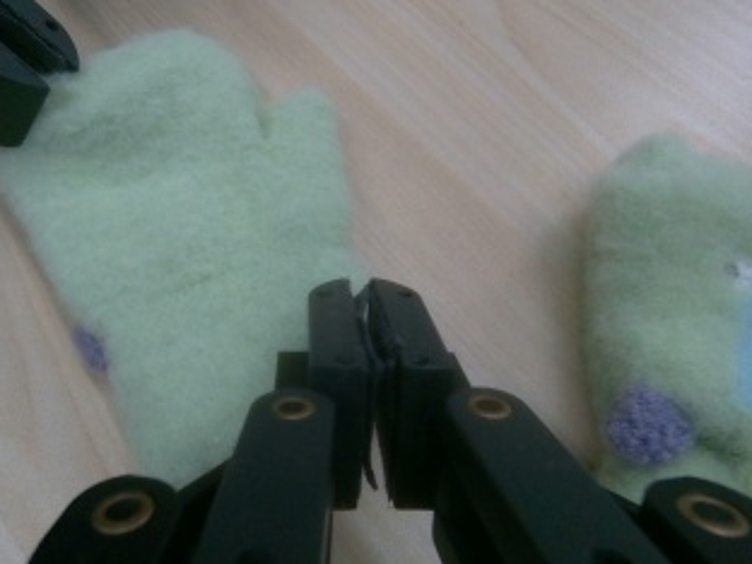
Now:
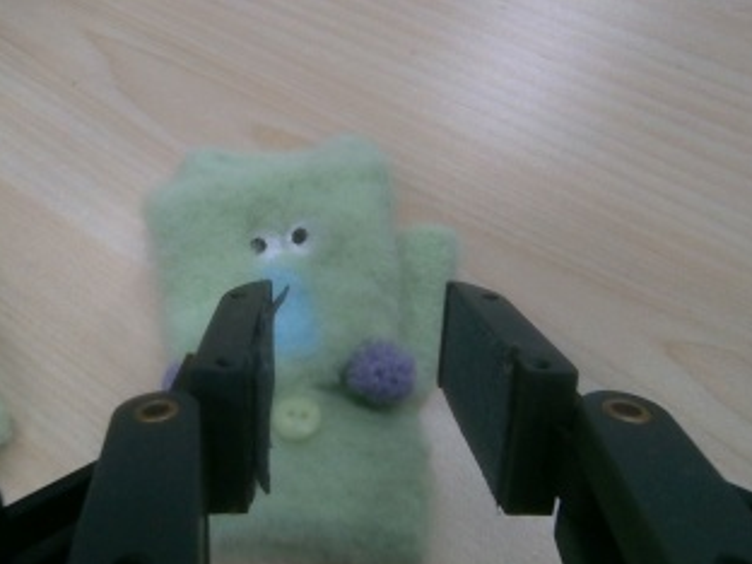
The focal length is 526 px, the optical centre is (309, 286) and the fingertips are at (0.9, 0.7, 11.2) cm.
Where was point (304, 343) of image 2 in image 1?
out of view
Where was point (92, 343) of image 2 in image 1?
[477, 318]
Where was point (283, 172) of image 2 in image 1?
out of view
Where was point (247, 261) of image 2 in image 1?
[727, 287]
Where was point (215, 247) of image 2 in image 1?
[698, 259]
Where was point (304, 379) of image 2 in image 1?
out of view
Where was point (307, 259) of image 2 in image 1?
out of view
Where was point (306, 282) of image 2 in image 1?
out of view
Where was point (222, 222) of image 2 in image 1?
[714, 234]
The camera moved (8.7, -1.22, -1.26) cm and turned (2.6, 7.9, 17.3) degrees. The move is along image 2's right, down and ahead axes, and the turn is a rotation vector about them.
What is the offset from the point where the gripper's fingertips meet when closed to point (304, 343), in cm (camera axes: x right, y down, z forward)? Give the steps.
In image 1: out of view, so can't triangulate
Depth by eye ≈ 12.7 cm
Right of the camera = (x - centre x) * depth / focal length = (304 - 309) * 12.7 / 526 = -0.1 cm
Down from the camera = (y - centre y) * depth / focal length = (343 - 286) * 12.7 / 526 = 1.4 cm
From the fingertips = (right, down, depth) - fingertips = (-0.1, 1.4, 12.7) - (0.9, 0.7, 11.2) = (-1.0, 0.7, 1.5) cm
Between the fingers? maybe
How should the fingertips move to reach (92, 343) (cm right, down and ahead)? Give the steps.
In image 1: (477, 318)
Lens distortion: small
Without the rotation = (477, 318) rotated by (-2.6, -7.9, -17.3) degrees = (407, 301)
Parallax in x = 407 - 92 = 315 px
Pixels from centre = 407 - 309 = 98 px
Depth = (focal length * move right - pixels from centre * move ahead) / parallax = (526 * 8.7 - 98 * (-1.26)) / 315 = (4576.2 - (-123.48)) / 315 = 4699.68 / 315 = 14.9 cm
Right of the camera = (x - centre x) * depth / focal length = (92 - 309) * 14.9 / 526 = -6.1 cm
Down from the camera = (y - centre y) * depth / focal length = (343 - 286) * 14.9 / 526 = 1.6 cm
From the fingertips = (right, down, depth) - fingertips = (-6.1, 1.6, 14.9) - (0.9, 0.7, 11.2) = (-7.0, 0.9, 3.7) cm
Between the fingers? no
